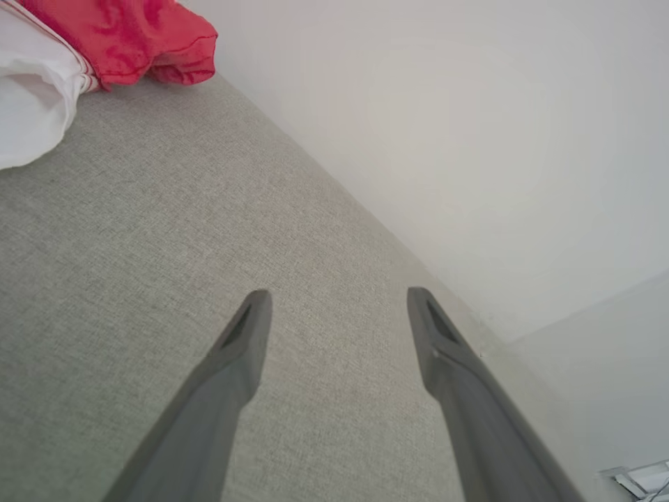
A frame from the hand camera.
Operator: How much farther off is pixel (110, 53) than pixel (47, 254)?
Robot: 0.053 metres
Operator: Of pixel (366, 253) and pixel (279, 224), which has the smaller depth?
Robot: pixel (279, 224)
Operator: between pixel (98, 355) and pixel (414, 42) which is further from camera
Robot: pixel (414, 42)
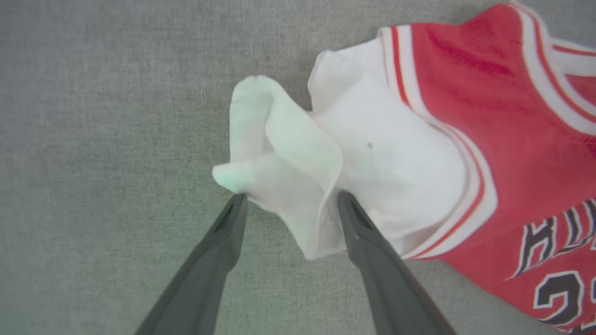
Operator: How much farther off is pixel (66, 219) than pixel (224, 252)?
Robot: 0.058 metres
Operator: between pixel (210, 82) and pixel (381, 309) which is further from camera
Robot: pixel (210, 82)
